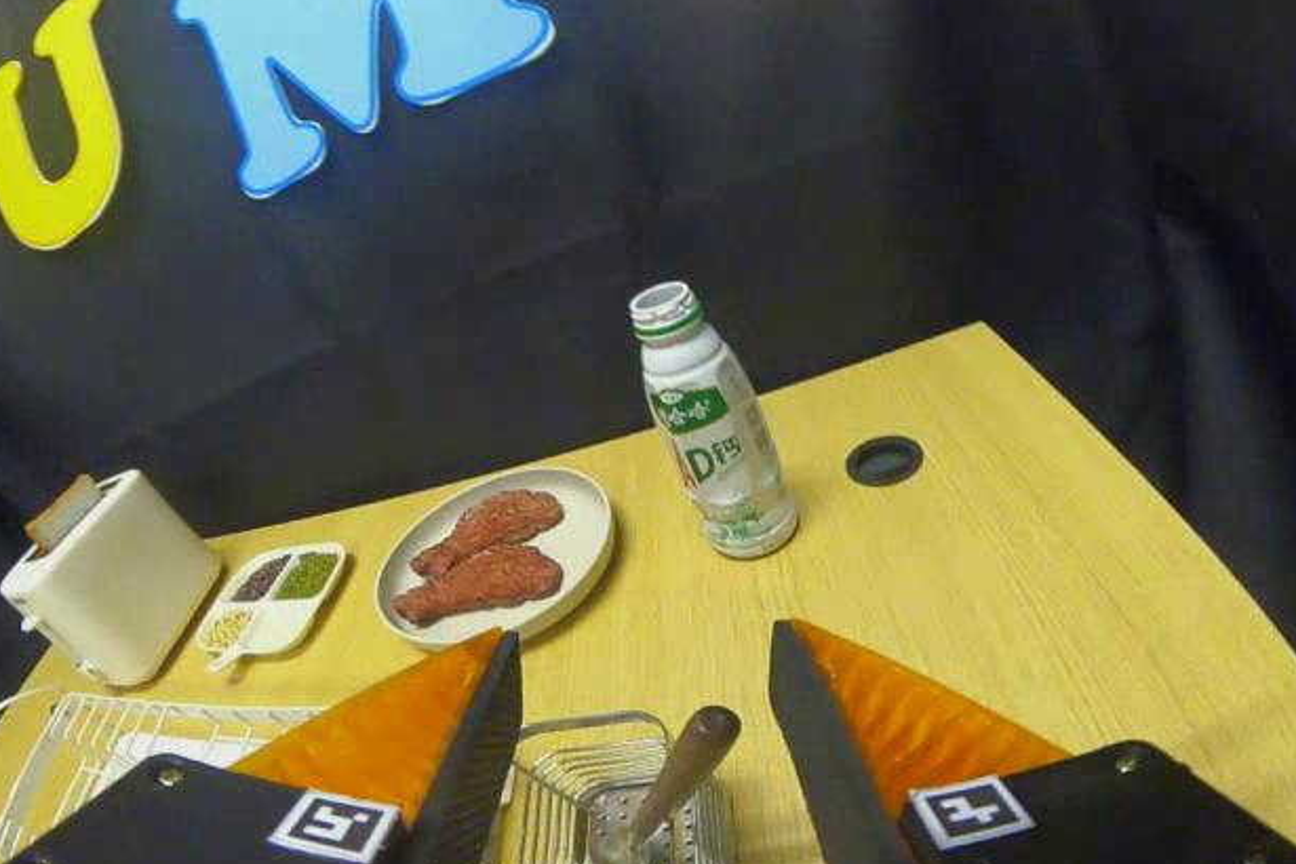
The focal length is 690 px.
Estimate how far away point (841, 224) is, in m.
0.561
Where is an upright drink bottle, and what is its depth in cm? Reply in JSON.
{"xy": [715, 422], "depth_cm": 35.5}
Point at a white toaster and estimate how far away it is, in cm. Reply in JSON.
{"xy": [112, 580], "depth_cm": 47.0}
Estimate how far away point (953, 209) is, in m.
0.551
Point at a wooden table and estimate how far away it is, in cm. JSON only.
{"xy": [1069, 612], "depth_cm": 26.8}
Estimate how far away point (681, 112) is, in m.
0.528
